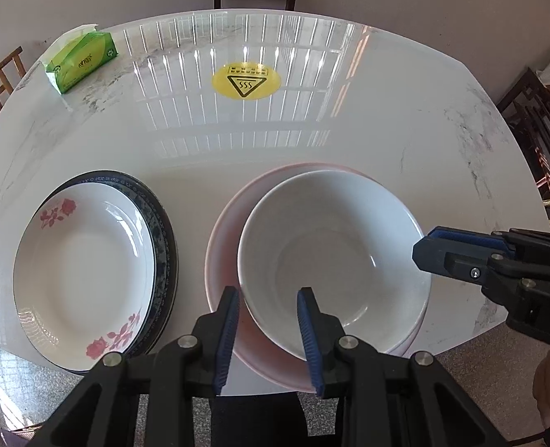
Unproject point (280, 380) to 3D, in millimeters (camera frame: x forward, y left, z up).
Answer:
(119, -4, -86)

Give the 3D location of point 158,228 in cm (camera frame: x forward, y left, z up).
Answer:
(19.2, 9.5, -0.4)

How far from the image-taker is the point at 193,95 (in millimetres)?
297

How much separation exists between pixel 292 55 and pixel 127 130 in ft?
0.955

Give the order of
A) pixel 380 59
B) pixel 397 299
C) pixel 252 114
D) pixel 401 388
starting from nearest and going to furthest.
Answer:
pixel 401 388
pixel 397 299
pixel 252 114
pixel 380 59

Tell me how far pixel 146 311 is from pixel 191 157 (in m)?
0.167

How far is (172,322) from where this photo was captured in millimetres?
194

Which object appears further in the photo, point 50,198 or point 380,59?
point 380,59

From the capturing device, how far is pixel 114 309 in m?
0.178

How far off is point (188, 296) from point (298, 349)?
0.423ft

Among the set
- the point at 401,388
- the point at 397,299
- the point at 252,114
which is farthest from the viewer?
the point at 252,114

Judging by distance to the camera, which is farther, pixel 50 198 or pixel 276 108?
pixel 276 108

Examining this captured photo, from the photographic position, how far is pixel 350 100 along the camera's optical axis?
0.329 m

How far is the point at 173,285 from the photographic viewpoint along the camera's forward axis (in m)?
0.183

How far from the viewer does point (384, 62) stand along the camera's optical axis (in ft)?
1.313

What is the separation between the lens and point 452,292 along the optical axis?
23.5 centimetres

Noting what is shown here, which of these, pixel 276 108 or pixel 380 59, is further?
pixel 380 59

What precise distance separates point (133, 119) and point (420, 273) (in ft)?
1.151

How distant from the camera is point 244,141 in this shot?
0.900 feet

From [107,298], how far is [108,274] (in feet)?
0.071

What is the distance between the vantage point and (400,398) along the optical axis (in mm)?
63

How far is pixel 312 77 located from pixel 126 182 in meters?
0.301

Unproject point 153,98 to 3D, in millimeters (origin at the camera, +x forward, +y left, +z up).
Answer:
(291, 167, 175)
